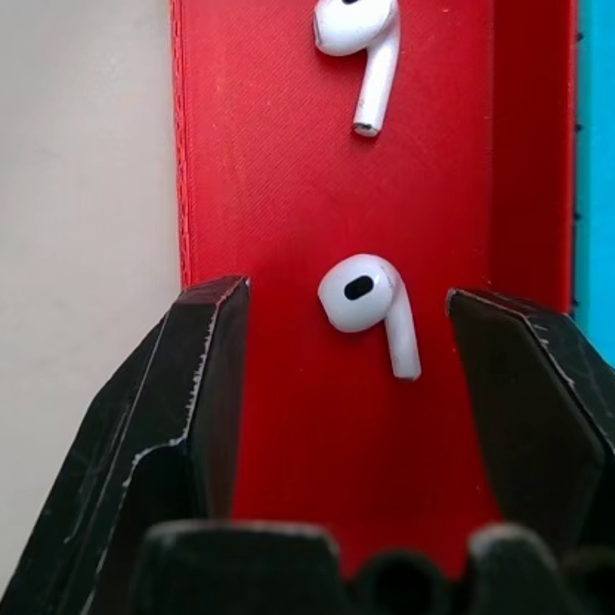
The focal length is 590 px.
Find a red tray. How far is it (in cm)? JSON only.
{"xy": [460, 195], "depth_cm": 13.6}
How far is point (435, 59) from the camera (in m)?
0.13
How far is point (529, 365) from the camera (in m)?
0.07
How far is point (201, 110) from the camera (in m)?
0.13
